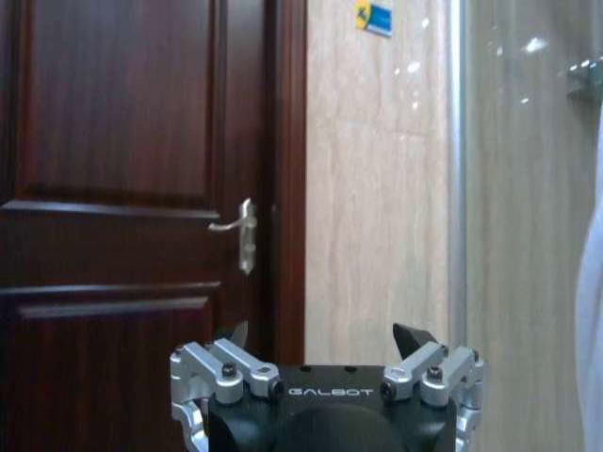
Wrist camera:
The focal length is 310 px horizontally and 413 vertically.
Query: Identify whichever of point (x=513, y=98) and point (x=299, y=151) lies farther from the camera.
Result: point (x=513, y=98)
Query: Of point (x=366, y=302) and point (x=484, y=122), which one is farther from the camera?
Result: point (x=484, y=122)
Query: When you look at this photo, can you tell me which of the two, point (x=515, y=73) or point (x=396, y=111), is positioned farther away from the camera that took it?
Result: point (x=515, y=73)
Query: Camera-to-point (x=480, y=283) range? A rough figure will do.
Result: ~980 millimetres
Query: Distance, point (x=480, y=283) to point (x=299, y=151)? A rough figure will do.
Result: ~676 millimetres
